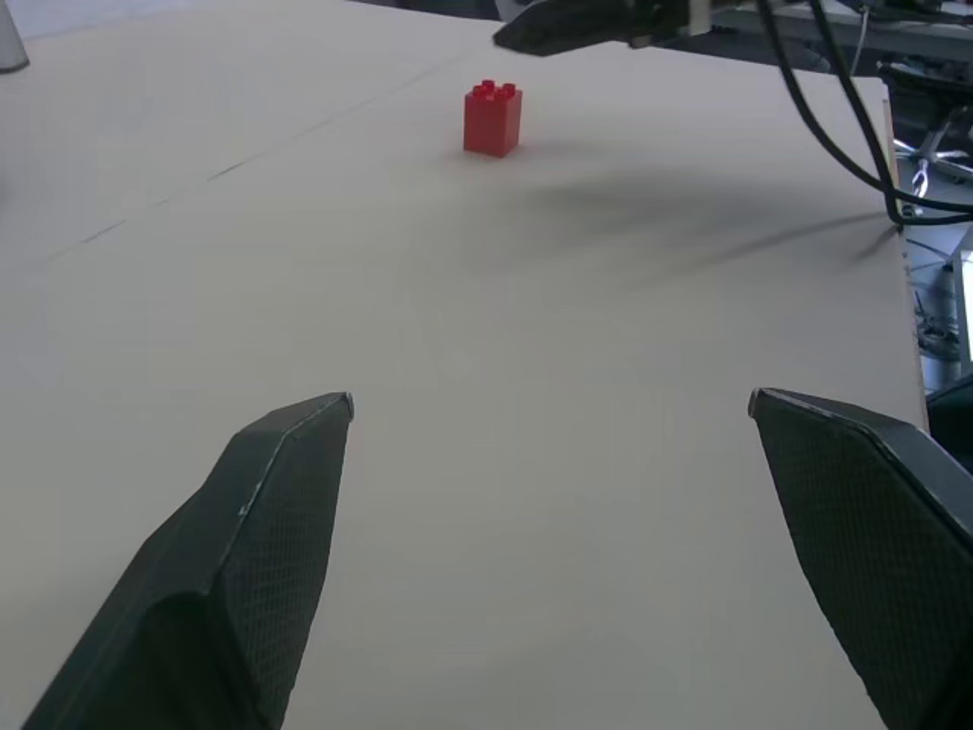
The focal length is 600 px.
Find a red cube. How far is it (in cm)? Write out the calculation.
Position in the image: (493, 119)
Endpoints: (489, 155), (494, 82)
Size in the image = √((494 - 489)² + (155 - 82)²) = 73 px
Actual size ≈ 4.7 cm
Distance = focal length × actual size / size in the image = 600 × 4.7 / 73 = 38.6 cm
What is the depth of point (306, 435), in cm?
8.0
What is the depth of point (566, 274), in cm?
29.7
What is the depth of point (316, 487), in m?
0.083
